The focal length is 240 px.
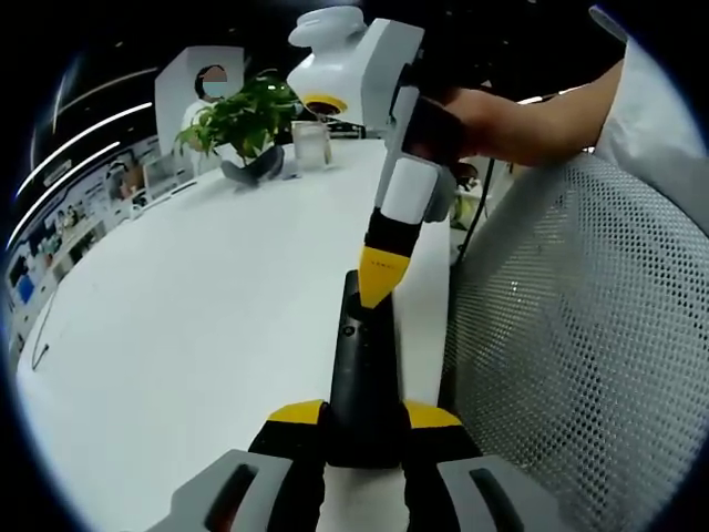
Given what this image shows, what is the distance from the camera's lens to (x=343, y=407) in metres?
0.10

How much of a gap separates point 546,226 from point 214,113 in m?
0.73

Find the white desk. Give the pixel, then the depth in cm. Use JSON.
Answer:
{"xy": [199, 333], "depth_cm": 16.7}

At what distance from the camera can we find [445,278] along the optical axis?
0.702 ft

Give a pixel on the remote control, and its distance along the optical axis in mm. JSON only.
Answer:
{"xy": [361, 378], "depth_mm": 117}

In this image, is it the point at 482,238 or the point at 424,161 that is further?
the point at 482,238

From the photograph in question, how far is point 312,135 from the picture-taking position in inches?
19.18

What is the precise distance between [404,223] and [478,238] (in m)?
0.12

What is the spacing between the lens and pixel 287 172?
576 mm

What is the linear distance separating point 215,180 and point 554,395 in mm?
948

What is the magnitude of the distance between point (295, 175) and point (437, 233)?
0.43m

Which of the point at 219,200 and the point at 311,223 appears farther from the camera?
the point at 219,200

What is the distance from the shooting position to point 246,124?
44.0cm

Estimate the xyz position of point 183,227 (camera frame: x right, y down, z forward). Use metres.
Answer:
(-0.361, -0.112, 0.347)

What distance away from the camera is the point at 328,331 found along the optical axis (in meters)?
0.17

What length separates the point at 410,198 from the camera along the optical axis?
0.11 m

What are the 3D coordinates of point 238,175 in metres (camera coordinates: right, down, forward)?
(-0.299, -0.255, 0.446)

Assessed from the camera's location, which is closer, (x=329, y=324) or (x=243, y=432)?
(x=243, y=432)

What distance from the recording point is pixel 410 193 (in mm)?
105
